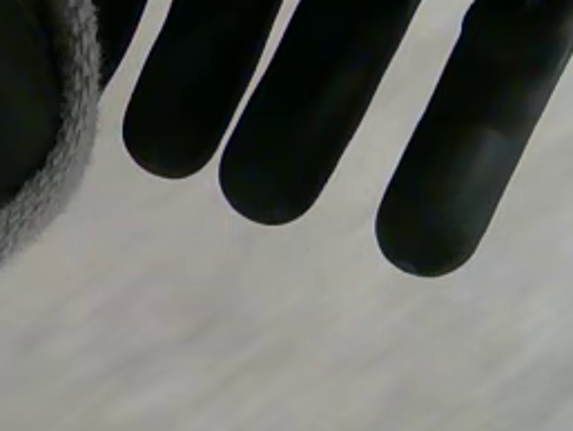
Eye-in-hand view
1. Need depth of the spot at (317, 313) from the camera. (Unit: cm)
60.4 centimeters
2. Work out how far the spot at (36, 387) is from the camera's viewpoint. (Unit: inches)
21.5 inches
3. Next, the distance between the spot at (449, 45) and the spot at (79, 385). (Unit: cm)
34.9 centimeters
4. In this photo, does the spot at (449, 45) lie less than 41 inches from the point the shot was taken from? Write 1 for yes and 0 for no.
1
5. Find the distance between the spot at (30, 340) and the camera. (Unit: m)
0.547 meters
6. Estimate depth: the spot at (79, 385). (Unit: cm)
55.4 centimeters
